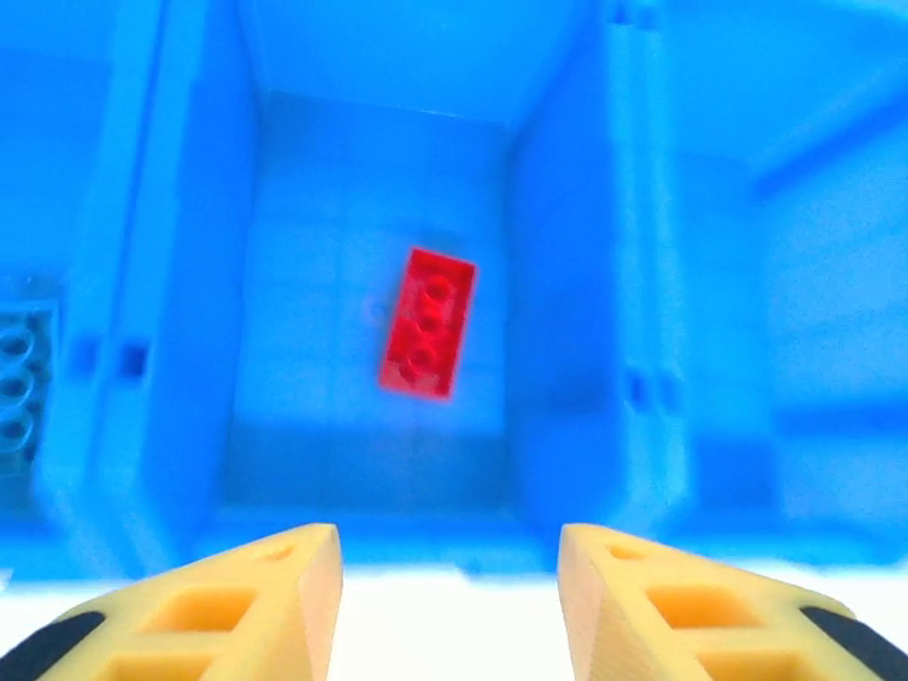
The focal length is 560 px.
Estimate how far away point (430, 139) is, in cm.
29.1
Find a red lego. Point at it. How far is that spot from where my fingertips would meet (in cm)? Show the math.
Where the fingertips would meet: at (450, 553), depth ~ 9.3 cm
Red lego: at (430, 318), depth ~ 25.7 cm
Ahead = object depth - fingertip depth = 25.7 - 9.3 = 16.4 cm
Right of the fingertips ~ -0.8 cm
Down from the fingertips ~ -4.6 cm
Straight-line distance = sqrt(ahead**2 + right**2 + down**2) = sqrt(16.4**2 + (-0.8)**2 + (-4.6)**2) = 17.1 cm
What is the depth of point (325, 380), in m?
0.257
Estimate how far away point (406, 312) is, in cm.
25.8
